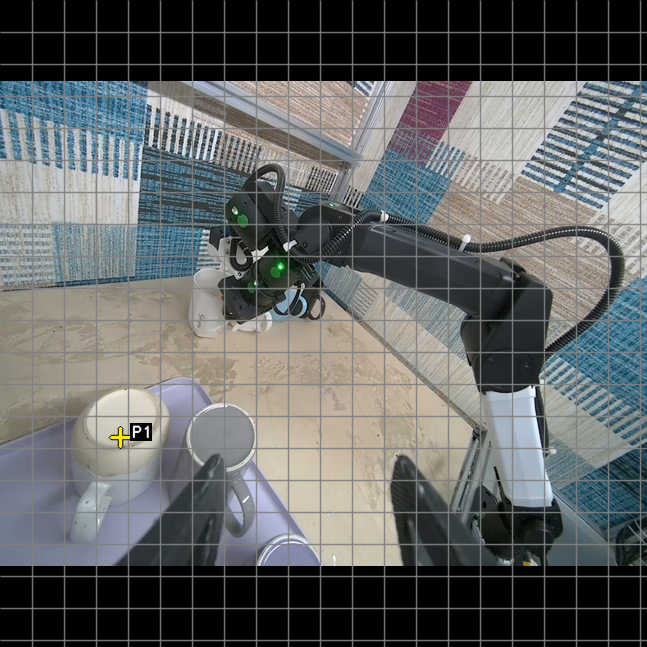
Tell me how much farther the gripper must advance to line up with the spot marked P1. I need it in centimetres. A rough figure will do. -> 13
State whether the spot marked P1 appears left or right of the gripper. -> left
